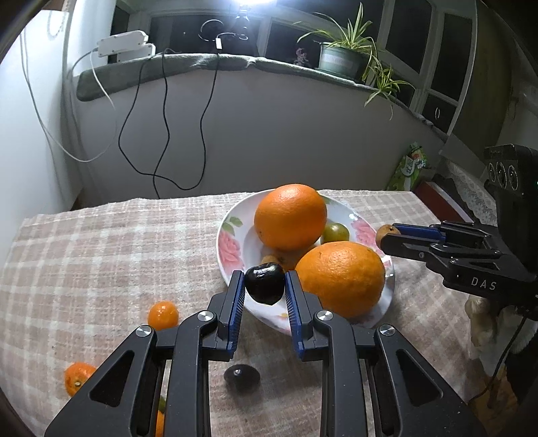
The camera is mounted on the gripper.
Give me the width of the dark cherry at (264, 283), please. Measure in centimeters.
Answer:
I'd estimate 2.4 centimeters.
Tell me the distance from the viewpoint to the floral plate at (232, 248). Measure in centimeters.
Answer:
Around 17.9 centimeters.
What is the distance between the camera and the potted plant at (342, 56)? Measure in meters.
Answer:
0.442 meters or so.
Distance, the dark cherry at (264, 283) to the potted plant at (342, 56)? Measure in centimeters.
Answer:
About 67.1 centimeters.
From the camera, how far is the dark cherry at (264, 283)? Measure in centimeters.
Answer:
Roughly 11.2 centimeters.
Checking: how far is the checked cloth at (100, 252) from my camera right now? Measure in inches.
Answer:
The camera is 6.7 inches from the checked cloth at (100, 252).
